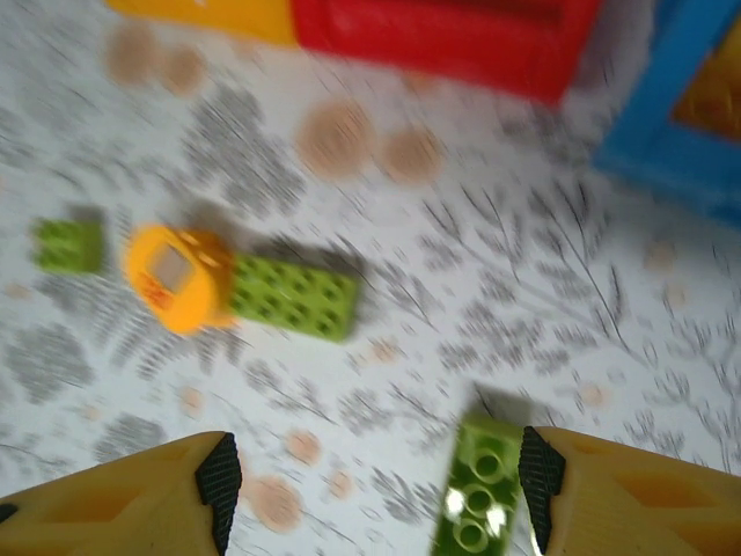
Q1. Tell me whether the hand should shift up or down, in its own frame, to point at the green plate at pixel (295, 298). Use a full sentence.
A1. For pointing at the green plate at pixel (295, 298), the required vertical shift in gripper coordinates is down.

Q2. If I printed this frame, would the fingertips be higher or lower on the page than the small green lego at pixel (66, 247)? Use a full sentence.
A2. In the frame, the fingertips appear lower than the small green lego at pixel (66, 247).

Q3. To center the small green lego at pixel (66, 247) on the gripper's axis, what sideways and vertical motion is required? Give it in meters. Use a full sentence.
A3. The alignment correction needed for the small green lego at pixel (66, 247) in the tool frame is 0.180 meters to the left and 0.023 meters down.

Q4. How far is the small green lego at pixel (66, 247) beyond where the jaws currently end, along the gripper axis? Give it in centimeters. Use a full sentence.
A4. The forward distance from the fingertips along the gripper's pointing direction to the small green lego at pixel (66, 247) is 17.7 centimeters.

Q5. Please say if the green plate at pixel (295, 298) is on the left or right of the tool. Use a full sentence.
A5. To reach the green plate at pixel (295, 298), the hand has to go left.

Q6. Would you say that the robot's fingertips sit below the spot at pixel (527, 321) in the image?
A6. Yes.

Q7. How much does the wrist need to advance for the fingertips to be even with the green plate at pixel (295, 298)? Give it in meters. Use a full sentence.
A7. The approach-axis offset between the TCP and the green plate at pixel (295, 298) is 0.125 meters.

